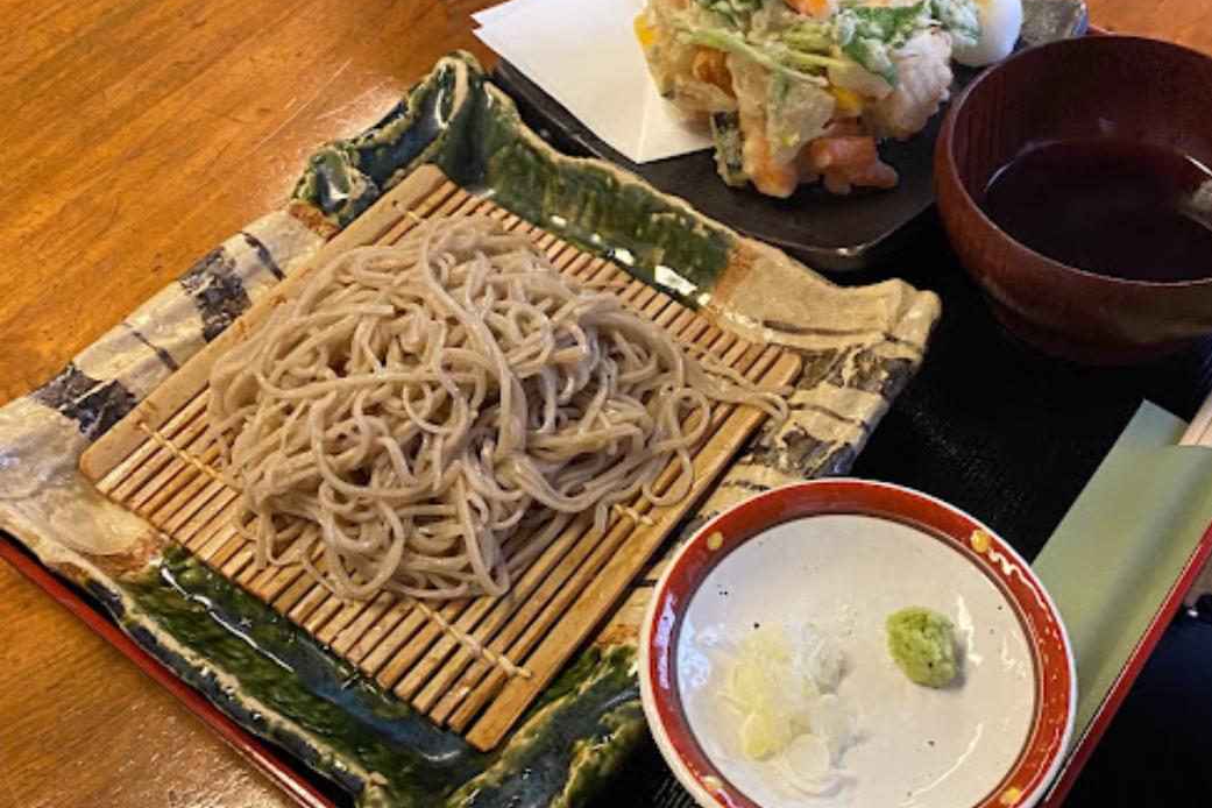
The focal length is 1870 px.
is the surface at (x=1003, y=21) more distant from the lens than the bamboo draining mat near (x=389, y=626)
Answer in JSON. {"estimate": true}
What distance is the brown lacquer bowl near (x=1143, y=114) from the camera at, in millimetres? Answer in JSON. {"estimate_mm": 564}
the depth at the dark broth in bowl near (x=1120, y=210), in millimetres? Answer in JSON. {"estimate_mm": 552}
The surface at (x=345, y=597) is how far from the camera, in millimetres? Answer in JSON. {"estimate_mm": 504}
Range to the surface at (x=1098, y=296), in millimetres? Answer in JSON. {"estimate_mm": 500}
Let me know whether the surface at (x=1041, y=86) is farther from the camera than 310 millimeters. Answer in JSON. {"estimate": true}
